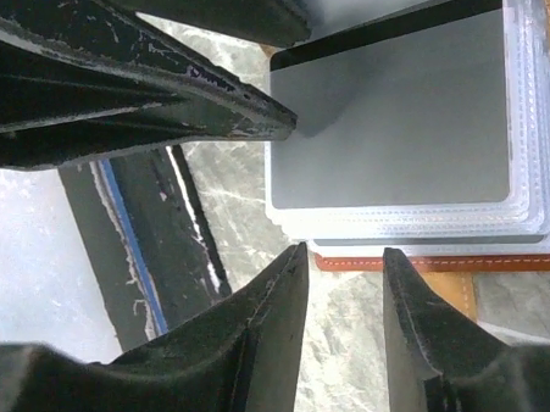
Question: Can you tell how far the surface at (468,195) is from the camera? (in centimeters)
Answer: Around 13.1 cm.

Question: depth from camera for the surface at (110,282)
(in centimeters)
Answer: It's 33.8 cm away.

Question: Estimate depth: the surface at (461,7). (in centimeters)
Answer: It's 13.1 cm away.

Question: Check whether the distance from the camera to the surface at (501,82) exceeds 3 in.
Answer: yes

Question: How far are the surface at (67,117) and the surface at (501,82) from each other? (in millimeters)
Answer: ~106 mm

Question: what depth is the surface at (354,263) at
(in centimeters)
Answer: I'd say 19.3 cm.

